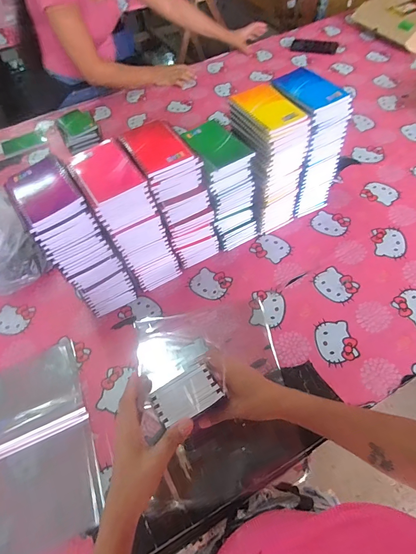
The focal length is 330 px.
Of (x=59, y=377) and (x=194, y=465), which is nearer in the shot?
(x=194, y=465)

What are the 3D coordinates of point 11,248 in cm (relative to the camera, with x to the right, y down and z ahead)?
(-41.2, -5.9, 68.7)

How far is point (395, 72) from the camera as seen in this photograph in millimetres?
1127

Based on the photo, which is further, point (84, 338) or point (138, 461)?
point (84, 338)

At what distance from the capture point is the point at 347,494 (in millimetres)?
1238

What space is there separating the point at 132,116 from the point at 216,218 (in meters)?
0.680

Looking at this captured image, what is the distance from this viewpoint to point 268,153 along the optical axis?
0.587 metres

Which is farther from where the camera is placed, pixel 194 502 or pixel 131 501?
pixel 194 502

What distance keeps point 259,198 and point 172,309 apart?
11.48 inches

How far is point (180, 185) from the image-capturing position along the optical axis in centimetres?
55.8

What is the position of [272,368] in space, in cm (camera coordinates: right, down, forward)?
(11.7, 16.6, 59.6)

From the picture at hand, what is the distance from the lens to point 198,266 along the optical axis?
738 mm

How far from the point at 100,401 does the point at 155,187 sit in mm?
390

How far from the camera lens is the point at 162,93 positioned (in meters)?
1.165

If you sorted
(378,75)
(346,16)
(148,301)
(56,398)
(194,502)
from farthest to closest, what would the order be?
(346,16), (378,75), (148,301), (56,398), (194,502)

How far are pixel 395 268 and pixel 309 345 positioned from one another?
0.906 ft

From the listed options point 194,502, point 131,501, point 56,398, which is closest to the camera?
point 131,501

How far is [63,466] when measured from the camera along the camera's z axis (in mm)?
541

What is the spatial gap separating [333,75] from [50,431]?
1369 millimetres

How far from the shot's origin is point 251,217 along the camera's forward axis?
2.422 ft

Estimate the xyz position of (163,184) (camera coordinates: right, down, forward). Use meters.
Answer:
(-0.073, -0.151, 0.538)

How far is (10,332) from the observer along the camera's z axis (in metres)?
0.688

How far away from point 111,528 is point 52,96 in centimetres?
142.1
